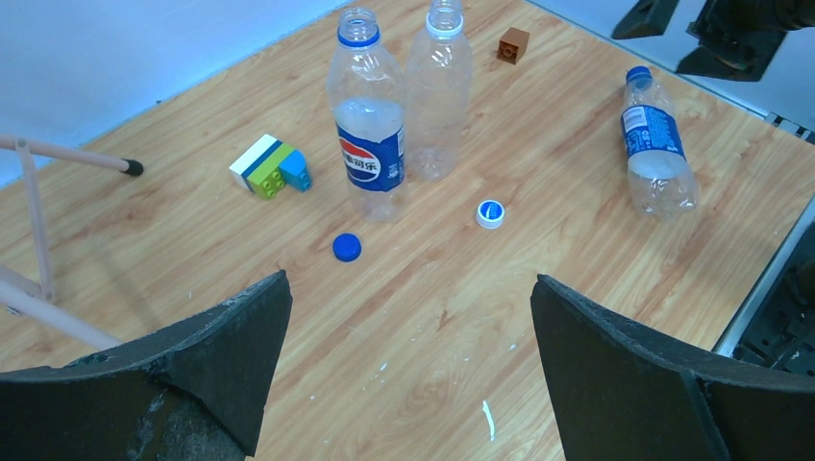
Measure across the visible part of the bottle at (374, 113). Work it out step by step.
Real size ≈ 5.7 cm
Edge pixels: (333, 115), (402, 113)
Size in the image = √((402 - 333)² + (115 - 113)²) = 69 px
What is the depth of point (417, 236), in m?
0.466
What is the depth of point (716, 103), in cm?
57.1
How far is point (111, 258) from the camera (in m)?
0.456
